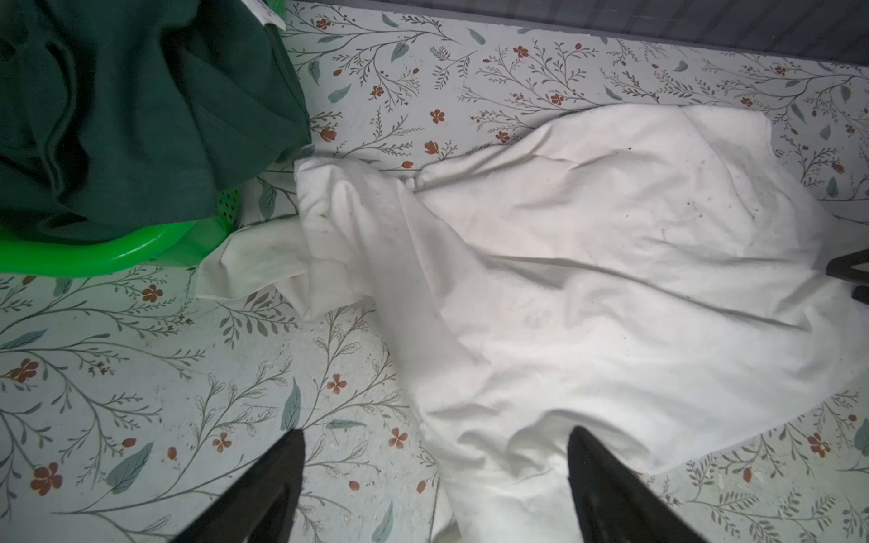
- Is the green basket at pixel (x=197, y=242) left of the robot's gripper in this frame?
A: Yes
B: No
- A
- fingertips to the left of the cloth at pixel (x=589, y=272)?
A: No
B: Yes
- B
- Is it true that advancing the gripper 10 cm would make its fingertips undershoot the cloth at pixel (x=589, y=272)?
A: Yes
B: No
- A
